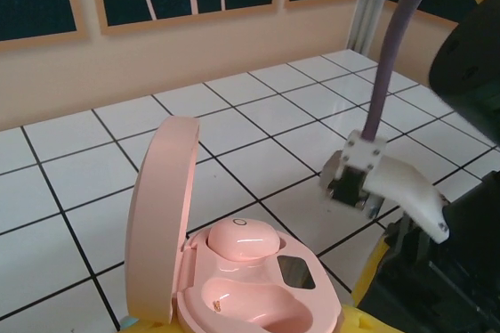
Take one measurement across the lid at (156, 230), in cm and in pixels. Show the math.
Actual size: about 4.5 cm
Edge pixels: (143, 319), (173, 117)
Size in pixels = sqrt((173 - 143)^2 + (319 - 117)^2) = 204 px
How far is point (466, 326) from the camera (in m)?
0.18
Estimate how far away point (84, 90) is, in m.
0.53
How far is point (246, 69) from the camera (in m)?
0.70
